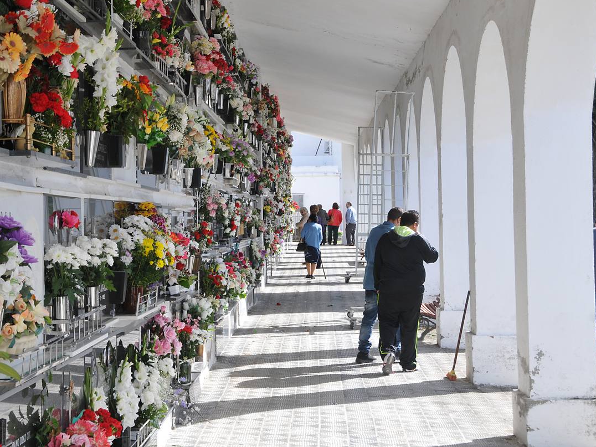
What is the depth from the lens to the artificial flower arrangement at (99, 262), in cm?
377.1
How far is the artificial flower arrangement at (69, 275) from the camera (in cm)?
344.5
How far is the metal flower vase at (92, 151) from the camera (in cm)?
373.4
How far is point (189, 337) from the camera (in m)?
6.293
